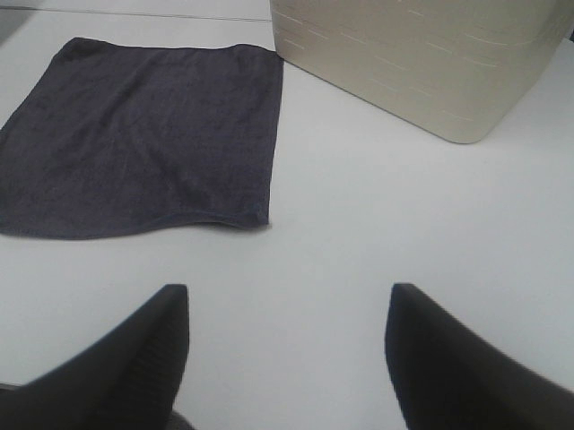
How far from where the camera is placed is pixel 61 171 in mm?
501

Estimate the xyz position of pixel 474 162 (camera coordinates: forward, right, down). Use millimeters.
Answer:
(502, 209, -41)

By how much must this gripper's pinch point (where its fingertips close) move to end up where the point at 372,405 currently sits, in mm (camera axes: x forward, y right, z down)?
(220, 64, 124)

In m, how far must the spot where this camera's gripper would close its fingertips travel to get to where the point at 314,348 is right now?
0.266

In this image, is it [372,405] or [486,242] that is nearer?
[372,405]

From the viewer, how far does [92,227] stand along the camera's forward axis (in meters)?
0.451

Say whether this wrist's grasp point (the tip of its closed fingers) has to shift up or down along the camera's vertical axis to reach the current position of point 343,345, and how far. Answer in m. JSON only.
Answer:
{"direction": "down", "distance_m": 0.089}

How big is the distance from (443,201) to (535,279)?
0.111 meters

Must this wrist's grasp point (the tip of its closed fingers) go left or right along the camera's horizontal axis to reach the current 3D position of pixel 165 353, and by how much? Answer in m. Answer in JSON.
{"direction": "left", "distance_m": 0.027}

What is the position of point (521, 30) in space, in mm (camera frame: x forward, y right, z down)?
(398, 206, -148)

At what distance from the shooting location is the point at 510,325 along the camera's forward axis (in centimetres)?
37.9

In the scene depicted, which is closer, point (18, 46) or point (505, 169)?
point (505, 169)

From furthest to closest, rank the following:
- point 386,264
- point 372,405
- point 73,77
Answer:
point 73,77 > point 386,264 > point 372,405

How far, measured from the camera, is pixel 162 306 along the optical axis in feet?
0.329

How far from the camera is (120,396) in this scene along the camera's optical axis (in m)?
0.074

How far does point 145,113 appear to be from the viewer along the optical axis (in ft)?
1.846

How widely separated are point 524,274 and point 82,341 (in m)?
0.390

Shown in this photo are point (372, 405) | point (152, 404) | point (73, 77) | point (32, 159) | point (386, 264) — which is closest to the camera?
point (152, 404)

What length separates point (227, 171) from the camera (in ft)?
1.622

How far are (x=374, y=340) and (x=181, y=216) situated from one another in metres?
0.220

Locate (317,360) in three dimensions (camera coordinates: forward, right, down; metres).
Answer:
(0.363, 0.024, 0.130)

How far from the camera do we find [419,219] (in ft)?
1.481

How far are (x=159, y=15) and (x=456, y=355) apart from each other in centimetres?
75.9

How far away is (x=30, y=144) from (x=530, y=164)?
1.868ft

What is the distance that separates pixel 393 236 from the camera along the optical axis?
1.442 feet

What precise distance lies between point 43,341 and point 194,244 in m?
0.148
